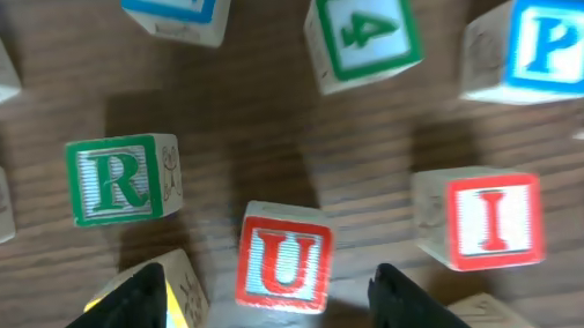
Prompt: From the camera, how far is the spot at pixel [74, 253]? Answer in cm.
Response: Approximately 14.8 centimeters.

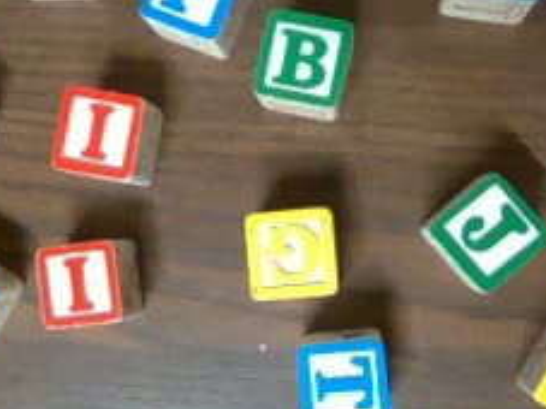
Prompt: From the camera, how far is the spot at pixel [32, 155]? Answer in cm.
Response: Approximately 31.3 centimeters.

